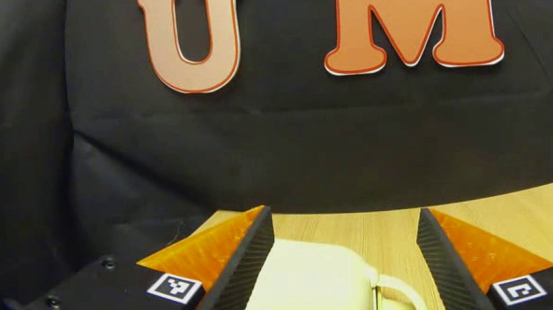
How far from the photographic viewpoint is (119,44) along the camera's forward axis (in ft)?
2.249

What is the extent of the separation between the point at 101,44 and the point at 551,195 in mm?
1223

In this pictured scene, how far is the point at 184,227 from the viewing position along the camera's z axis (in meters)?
0.804

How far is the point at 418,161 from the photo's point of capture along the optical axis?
1.931 ft

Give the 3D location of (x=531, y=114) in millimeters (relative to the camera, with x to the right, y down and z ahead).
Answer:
(510, -65, 440)

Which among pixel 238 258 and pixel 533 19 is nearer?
pixel 238 258

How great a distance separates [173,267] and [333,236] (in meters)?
0.633

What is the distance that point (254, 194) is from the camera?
735mm

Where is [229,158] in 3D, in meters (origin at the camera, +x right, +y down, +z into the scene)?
(-0.112, 0.012, 0.711)

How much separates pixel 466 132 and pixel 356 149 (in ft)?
0.774

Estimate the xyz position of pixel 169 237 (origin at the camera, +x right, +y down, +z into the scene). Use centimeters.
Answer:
(-32.0, 28.6, 82.0)

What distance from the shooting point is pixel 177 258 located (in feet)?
0.357

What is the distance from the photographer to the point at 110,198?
842 millimetres

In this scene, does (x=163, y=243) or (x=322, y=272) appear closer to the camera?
(x=322, y=272)

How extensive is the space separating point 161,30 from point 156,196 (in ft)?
1.649

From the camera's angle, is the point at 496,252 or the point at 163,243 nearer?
the point at 496,252

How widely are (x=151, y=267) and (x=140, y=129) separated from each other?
73.4 cm

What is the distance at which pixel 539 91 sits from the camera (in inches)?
16.26

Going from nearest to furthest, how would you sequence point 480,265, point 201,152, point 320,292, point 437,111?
point 480,265, point 320,292, point 437,111, point 201,152

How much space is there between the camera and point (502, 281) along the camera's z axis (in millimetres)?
66

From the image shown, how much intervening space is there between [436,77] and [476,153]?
0.689 feet

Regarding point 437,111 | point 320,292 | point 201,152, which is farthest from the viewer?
point 201,152

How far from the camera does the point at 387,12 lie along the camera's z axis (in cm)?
46.5
